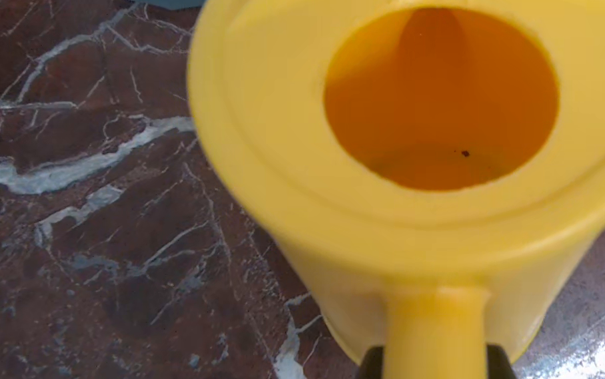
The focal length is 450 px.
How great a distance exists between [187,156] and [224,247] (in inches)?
1.68

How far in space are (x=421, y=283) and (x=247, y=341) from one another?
0.165m

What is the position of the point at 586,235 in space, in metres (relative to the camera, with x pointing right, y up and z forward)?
(0.041, -0.007, 0.059)

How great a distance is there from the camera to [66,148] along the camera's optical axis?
9.31 inches

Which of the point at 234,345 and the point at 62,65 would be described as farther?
the point at 62,65

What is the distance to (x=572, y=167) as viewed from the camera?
0.062m

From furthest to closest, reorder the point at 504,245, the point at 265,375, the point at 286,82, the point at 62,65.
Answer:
the point at 62,65
the point at 265,375
the point at 286,82
the point at 504,245

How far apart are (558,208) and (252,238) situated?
0.562 feet

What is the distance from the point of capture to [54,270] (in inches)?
9.14

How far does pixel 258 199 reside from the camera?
0.072 metres

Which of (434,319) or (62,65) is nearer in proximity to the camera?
(434,319)

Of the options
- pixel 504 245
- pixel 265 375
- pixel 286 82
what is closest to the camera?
pixel 504 245

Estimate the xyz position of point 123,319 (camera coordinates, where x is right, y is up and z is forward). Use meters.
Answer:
(-0.069, -0.048, 0.226)

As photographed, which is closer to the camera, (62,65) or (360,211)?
(360,211)

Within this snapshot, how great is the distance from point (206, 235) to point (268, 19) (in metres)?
0.149

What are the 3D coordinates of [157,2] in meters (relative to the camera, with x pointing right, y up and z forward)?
(-0.065, 0.083, 0.227)

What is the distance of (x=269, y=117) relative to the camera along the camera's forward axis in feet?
0.256

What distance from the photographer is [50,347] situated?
22.9cm

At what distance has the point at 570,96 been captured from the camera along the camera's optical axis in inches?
2.64

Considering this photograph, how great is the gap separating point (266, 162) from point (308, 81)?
0.63 inches

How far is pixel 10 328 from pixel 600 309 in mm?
253

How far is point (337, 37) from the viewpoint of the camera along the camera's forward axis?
82 millimetres

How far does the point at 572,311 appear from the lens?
0.195 meters
